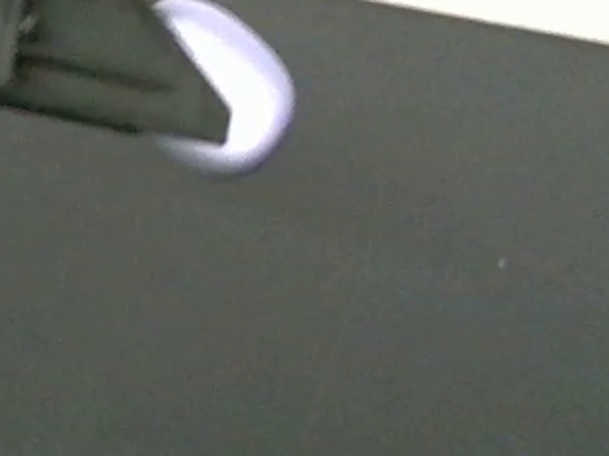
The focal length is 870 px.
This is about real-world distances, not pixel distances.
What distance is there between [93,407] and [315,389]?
0.107 metres

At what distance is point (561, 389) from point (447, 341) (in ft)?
0.183

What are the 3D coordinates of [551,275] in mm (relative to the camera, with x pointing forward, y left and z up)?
(484, -126, -26)

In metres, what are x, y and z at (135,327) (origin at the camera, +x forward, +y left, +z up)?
(0.437, 0.087, -0.051)

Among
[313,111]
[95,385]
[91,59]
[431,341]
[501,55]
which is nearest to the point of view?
[91,59]

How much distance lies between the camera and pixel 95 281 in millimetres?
457

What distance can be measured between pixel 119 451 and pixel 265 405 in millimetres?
73

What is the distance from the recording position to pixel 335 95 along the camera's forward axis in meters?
0.581

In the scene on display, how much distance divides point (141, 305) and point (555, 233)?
0.753ft

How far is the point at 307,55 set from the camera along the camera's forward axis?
61.0 cm

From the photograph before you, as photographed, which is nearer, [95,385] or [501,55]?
[95,385]

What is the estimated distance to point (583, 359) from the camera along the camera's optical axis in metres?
0.448

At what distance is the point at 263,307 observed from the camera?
454 millimetres

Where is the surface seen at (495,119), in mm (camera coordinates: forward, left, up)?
(573, -114, 66)

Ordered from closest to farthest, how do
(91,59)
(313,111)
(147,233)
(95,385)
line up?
1. (91,59)
2. (95,385)
3. (147,233)
4. (313,111)

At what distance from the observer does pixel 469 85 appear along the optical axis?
1.956 ft

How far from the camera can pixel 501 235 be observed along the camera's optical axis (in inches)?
19.77

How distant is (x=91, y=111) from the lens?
0.245m

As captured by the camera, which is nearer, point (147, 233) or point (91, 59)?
point (91, 59)

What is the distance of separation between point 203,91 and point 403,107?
33.1 cm

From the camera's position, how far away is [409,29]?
638 mm

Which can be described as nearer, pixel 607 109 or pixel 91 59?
pixel 91 59

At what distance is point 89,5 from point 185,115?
42mm
